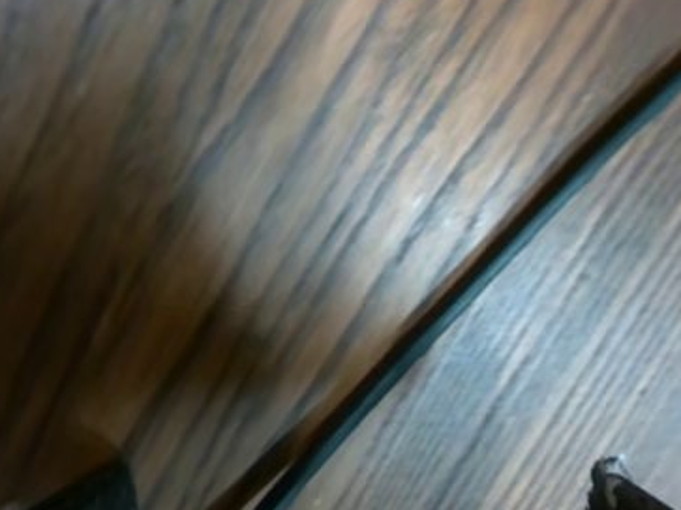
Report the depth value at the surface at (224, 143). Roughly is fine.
Around 9 cm.

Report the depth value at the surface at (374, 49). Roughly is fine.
Around 9 cm.

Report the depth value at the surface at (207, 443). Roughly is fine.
Around 10 cm.

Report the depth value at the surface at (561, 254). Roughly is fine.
Around 12 cm.

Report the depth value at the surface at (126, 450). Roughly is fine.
Around 10 cm.

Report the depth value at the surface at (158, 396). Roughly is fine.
Around 10 cm.

